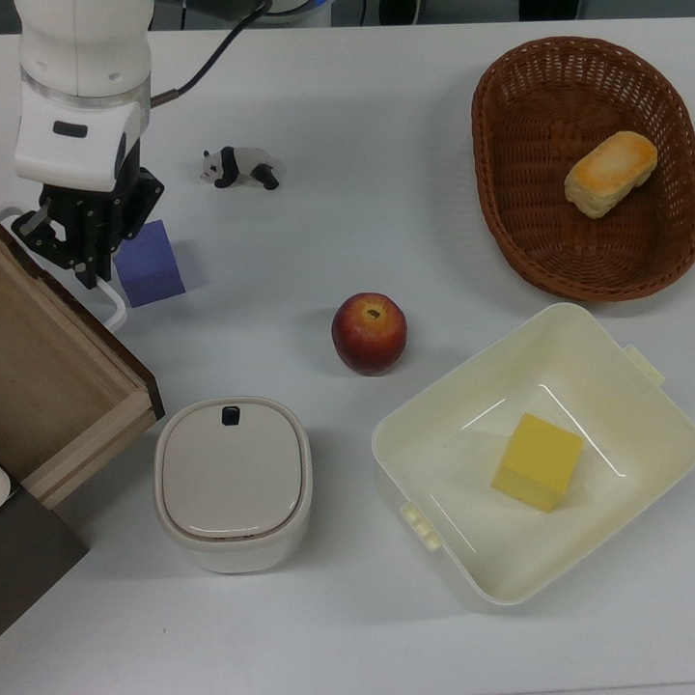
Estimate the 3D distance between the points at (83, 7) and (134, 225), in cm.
24.7
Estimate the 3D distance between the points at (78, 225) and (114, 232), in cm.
3.5
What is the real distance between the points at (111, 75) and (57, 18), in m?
0.051
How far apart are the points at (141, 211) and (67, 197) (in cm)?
9.4
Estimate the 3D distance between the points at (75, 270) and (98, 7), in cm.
28.1
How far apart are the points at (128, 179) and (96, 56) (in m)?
0.121
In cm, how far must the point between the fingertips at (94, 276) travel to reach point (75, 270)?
2.7
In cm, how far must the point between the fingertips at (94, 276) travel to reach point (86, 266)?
3.0
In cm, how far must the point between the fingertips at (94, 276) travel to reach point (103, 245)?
4.3
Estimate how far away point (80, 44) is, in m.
0.535
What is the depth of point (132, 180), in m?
0.661
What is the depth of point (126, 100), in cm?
58.2
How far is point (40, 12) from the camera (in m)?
0.520
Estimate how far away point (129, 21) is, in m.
0.536
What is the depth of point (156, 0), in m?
0.617
